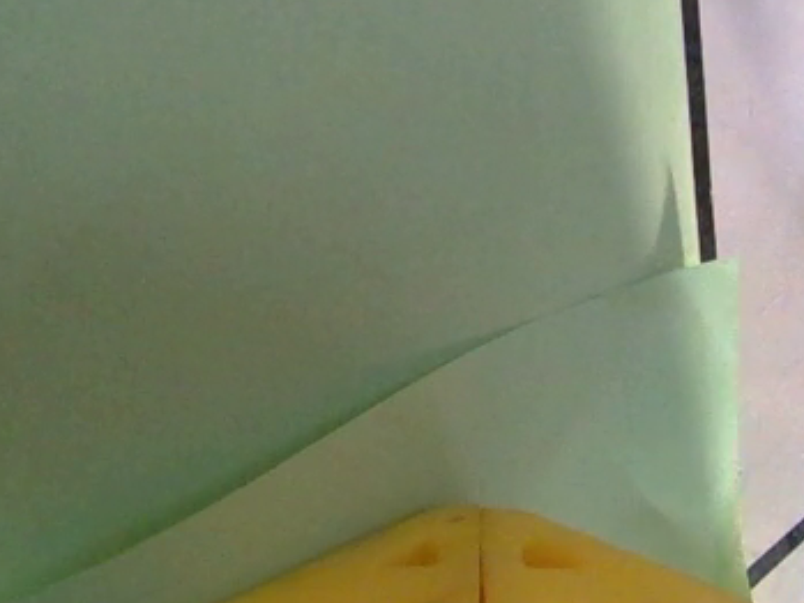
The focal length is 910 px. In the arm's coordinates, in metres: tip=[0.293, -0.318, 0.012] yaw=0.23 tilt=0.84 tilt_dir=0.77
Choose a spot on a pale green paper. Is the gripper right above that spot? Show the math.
Pale green paper: pixel (185, 130)
Going straight down, the gripper lands at: (450, 546)
Offset right in the image ≈ -0.029 m
Offset up in the image ≈ 0.043 m
Image right, in the arm's axes = (cos(yaw), sin(yaw)) = (cos(0.23), sin(0.23)) = (0.974, 0.228)
Image up, in the arm's axes = (-sin(yaw), cos(yaw)) = (-0.228, 0.974)
Move = offset right × image right + offset up × image up = -0.029 × (0.974, 0.228) + 0.043 × (-0.228, 0.974) = (-0.038, 0.035) m
Target = tip + move = (0.293, -0.318) + (-0.038, 0.035) = (0.255, -0.283) m
Distance to move = √((-0.038)² + 0.035²) = 0.052 m
Lined up (within 0.02 m)? 0.052 ≥ 0.02, so no
